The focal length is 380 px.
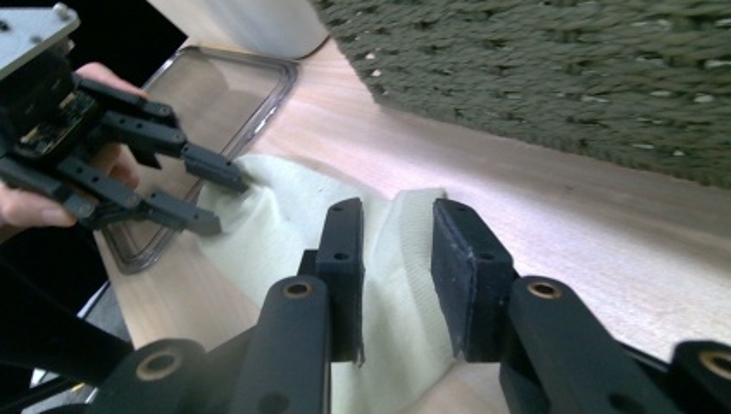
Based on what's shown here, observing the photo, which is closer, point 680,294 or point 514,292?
point 514,292

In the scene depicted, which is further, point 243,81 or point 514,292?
point 243,81

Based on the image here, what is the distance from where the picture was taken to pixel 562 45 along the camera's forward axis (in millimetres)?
107

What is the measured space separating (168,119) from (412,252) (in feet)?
0.615

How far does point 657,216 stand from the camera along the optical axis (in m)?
0.118

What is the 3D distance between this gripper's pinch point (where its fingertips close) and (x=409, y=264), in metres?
0.034

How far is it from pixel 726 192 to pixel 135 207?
0.825ft

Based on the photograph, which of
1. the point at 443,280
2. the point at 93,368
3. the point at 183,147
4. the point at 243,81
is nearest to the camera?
the point at 443,280

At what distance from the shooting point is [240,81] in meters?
0.336

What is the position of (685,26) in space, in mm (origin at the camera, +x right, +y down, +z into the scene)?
(72, -40, 84)

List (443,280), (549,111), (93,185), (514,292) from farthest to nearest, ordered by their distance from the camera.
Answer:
1. (93,185)
2. (549,111)
3. (443,280)
4. (514,292)

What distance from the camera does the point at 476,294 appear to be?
74 mm

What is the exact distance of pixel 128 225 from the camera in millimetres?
305

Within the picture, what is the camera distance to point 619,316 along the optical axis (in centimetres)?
11.0

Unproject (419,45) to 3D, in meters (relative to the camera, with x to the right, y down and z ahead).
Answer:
(0.022, -0.064, 0.148)

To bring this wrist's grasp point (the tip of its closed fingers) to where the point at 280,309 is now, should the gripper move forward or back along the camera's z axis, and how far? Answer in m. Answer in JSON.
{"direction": "back", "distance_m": 0.048}

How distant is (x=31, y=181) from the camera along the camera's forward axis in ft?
0.637

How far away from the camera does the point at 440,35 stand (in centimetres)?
13.6

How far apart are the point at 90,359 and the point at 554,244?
1.870 feet

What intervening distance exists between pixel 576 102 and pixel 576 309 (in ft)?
0.271

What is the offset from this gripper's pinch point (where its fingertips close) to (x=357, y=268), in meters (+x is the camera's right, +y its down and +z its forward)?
(-0.010, 0.004, -0.037)

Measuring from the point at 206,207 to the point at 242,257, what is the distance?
0.201ft

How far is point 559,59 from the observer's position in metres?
0.111

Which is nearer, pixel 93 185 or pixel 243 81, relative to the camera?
pixel 93 185

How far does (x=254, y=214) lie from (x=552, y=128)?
160 millimetres

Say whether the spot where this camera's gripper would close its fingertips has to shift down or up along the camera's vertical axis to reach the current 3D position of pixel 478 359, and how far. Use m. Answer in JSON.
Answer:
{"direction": "down", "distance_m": 0.023}

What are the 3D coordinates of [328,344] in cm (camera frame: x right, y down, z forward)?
(-0.6, 2.2, 6.0)
